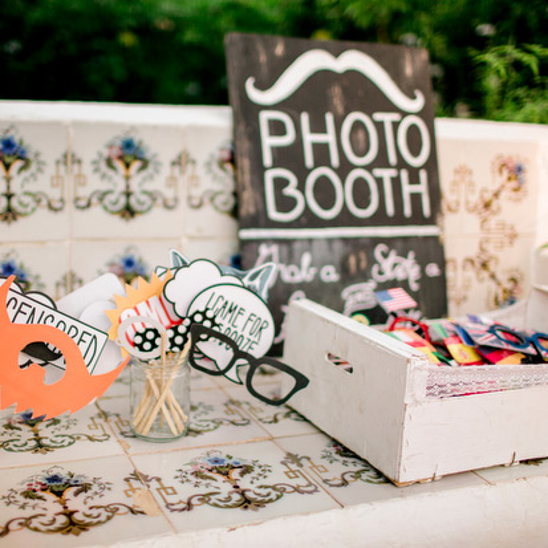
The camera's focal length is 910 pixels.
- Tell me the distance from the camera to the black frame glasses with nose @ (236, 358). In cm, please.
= 104.7
